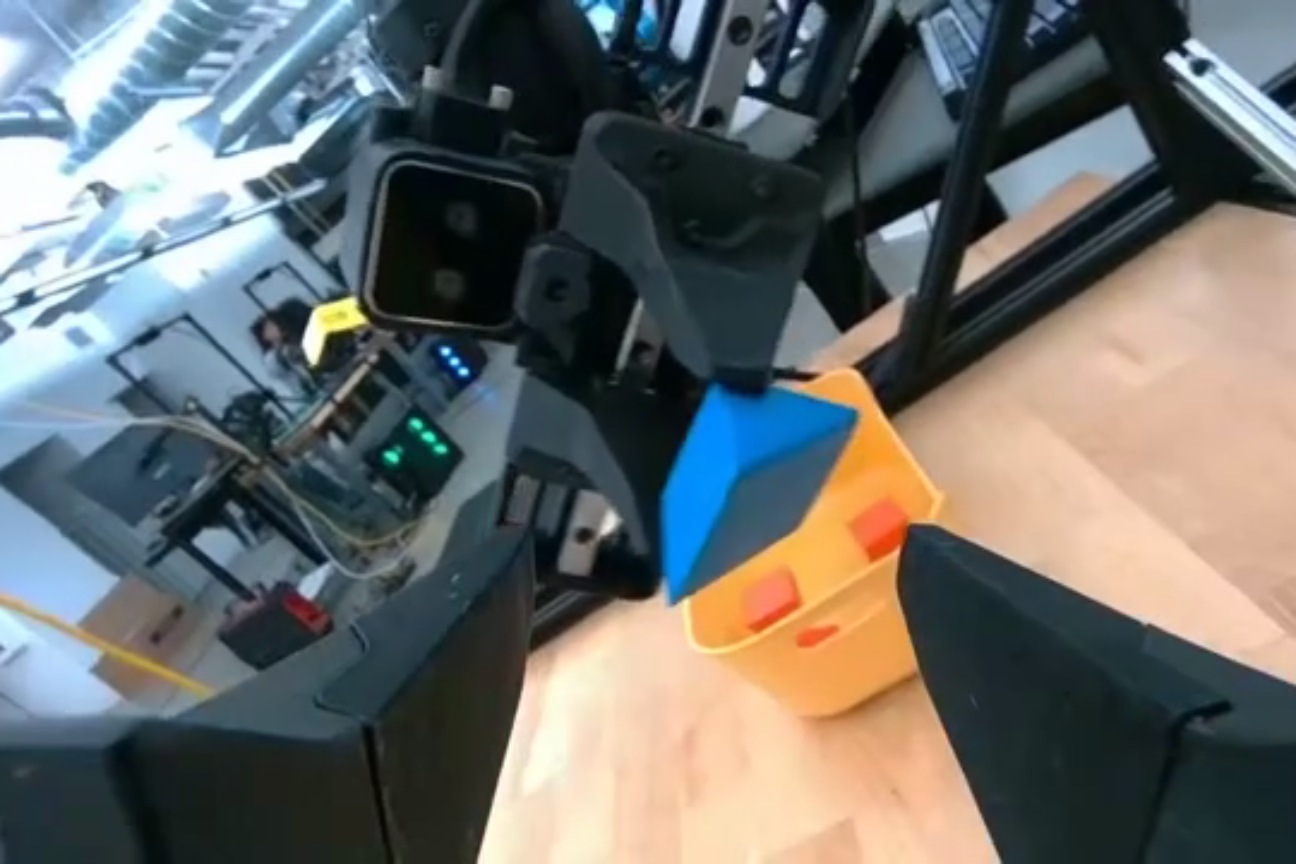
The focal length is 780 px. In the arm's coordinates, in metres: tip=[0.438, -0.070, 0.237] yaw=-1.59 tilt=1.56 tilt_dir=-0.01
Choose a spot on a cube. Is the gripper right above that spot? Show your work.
Cube: pixel (747, 483)
Going straight down, the gripper lands: below the image
Gap right in the image ≈ 0.009 m
Gap up in the image ≈ 0.016 m
Image right, in the arm's axes = (cos(yaw), sin(yaw)) = (cos(-1.59), sin(-1.59)) = (-0.019, -1.000)
Image up, in the arm's axes = (-sin(yaw), cos(yaw)) = (1.000, -0.019)
Move = gap right × image right + gap up × image up = 0.009 × (-0.019, -1.000) + 0.016 × (1.000, -0.019) = (0.016, -0.009) m
Goal = tip + move = (0.438, -0.070) + (0.016, -0.009) = (0.454, -0.079) m
Distance to move = √(0.016² + (-0.009)²) = 0.018 m
Lined up (within 0.02 m)? 0.018 < 0.02, so yes
